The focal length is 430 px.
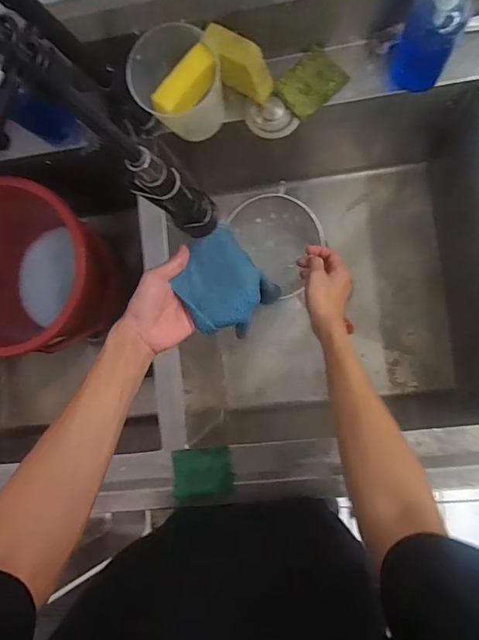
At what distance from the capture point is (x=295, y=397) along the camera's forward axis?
92.7 centimetres

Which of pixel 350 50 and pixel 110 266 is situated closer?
pixel 350 50

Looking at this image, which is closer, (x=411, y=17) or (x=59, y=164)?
(x=411, y=17)

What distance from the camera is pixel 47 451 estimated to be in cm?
42.1

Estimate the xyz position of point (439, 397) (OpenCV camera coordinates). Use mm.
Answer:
(399, 154, 844)

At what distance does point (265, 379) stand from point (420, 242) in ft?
1.444

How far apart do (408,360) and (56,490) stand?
2.365 ft

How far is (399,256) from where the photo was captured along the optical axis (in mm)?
897

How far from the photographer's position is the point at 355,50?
2.101 feet

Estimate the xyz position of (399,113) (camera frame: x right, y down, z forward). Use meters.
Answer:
(0.313, -0.403, 0.827)

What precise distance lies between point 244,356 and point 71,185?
0.481 m

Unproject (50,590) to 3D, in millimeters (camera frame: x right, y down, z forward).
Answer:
(-162, 232, 383)

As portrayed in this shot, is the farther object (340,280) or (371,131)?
(371,131)

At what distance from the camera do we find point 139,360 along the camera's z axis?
1.653 feet

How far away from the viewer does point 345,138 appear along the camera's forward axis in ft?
2.903

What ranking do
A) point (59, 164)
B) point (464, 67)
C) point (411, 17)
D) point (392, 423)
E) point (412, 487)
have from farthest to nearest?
point (59, 164)
point (464, 67)
point (411, 17)
point (392, 423)
point (412, 487)

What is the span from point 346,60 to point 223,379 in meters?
0.635

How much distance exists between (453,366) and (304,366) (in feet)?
1.024

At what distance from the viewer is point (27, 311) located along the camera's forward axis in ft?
3.101

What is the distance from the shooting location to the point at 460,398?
0.799 metres

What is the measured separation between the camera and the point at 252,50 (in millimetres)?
570

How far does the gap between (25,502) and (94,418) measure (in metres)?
0.092

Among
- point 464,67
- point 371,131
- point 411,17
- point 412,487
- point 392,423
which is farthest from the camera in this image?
point 371,131
